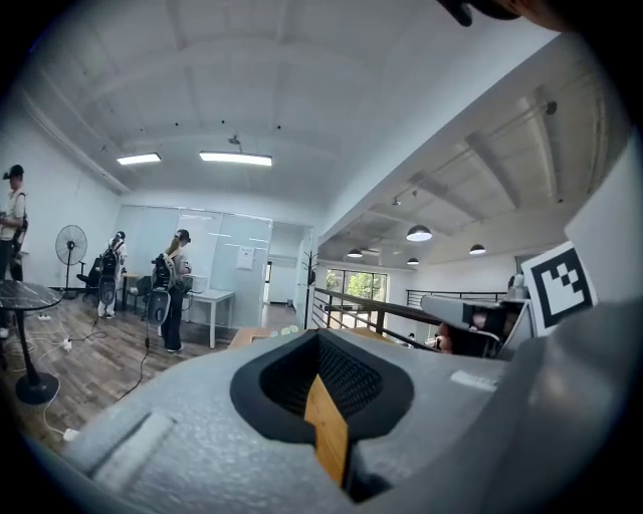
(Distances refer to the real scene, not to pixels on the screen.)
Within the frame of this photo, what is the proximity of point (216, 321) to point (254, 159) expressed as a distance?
10.455 feet

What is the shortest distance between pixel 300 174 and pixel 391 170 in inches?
109.20

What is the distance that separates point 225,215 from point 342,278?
5.766 metres

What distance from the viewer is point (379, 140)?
4.926 feet

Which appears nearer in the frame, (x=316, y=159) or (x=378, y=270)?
(x=316, y=159)

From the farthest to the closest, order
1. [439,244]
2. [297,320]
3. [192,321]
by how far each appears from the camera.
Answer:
[439,244]
[297,320]
[192,321]

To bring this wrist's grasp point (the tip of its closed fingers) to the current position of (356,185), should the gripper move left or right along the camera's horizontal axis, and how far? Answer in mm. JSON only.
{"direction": "right", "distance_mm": 526}

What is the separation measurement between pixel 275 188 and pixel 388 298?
7.091m

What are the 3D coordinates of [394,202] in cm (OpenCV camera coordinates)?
(170.1, -118.3, 312.8)

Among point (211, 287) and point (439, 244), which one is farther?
point (439, 244)

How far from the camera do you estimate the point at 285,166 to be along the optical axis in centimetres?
323.2

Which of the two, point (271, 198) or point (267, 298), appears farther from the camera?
point (267, 298)

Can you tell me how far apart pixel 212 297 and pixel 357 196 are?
2553 mm

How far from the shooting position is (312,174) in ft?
11.375

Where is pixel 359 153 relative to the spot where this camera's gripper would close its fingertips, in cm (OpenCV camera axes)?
(60.9, -161.6, 193.2)

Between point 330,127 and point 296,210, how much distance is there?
1.877 m

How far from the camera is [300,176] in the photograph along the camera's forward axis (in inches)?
140.04

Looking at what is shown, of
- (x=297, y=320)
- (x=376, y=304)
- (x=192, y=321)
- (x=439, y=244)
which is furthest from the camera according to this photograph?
(x=439, y=244)

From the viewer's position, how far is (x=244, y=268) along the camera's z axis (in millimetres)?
3006

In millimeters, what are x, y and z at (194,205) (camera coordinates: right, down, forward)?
(-2880, -1142, 2848)

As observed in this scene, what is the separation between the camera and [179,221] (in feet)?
8.937

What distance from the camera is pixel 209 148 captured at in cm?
250.1

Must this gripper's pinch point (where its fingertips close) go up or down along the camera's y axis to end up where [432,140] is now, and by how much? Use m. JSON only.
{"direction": "up", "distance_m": 0.898}

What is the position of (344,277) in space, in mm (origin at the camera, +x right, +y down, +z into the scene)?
(1216, 1123, 7245)

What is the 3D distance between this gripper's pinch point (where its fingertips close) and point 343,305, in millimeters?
7380

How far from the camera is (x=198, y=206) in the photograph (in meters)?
2.871

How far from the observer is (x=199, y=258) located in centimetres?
276.0
